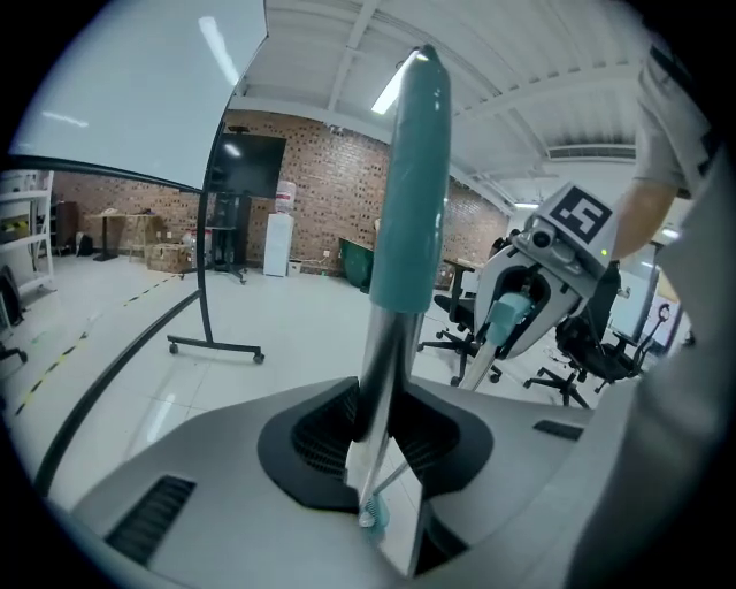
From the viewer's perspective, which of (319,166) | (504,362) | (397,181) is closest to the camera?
(397,181)

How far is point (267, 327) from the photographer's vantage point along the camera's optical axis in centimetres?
113.2

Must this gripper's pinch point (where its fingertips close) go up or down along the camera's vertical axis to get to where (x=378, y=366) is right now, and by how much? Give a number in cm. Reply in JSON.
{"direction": "up", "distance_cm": 2.1}

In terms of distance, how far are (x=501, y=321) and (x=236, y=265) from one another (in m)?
2.767

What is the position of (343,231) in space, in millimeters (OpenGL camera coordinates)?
(-432, 960, -2678)

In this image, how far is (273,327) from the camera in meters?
1.156

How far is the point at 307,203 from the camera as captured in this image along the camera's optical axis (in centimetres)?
233.9

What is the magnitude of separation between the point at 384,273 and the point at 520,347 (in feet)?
0.475

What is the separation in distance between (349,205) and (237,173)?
1.610m

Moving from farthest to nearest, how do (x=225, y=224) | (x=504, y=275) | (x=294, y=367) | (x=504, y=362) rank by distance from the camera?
(x=225, y=224), (x=504, y=362), (x=294, y=367), (x=504, y=275)

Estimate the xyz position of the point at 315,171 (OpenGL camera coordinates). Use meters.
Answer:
(-0.806, 1.769, -2.207)

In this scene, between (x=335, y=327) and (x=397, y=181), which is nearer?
(x=397, y=181)

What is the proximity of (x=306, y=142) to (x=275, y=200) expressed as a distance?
1.043 meters

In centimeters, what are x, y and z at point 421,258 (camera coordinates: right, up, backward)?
(2.0, 1.3, -6.6)

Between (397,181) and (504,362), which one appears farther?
(504,362)

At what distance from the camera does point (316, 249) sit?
2.629 metres

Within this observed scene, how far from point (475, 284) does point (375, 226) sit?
8.560 feet

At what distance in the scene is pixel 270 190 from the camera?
1.603 metres

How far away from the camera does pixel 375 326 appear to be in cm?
7.3

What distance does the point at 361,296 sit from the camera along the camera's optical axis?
224.5 centimetres

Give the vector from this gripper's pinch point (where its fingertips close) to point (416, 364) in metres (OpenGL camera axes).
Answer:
(0.313, -0.448, -1.018)

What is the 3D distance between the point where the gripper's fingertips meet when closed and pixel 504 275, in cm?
15.5

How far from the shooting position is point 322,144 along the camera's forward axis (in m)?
2.075

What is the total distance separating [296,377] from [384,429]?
0.901 m

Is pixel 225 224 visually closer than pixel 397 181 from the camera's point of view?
No

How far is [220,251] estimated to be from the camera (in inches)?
73.98

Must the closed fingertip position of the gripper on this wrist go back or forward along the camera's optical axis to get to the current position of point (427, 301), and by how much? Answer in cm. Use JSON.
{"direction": "back", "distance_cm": 3.9}
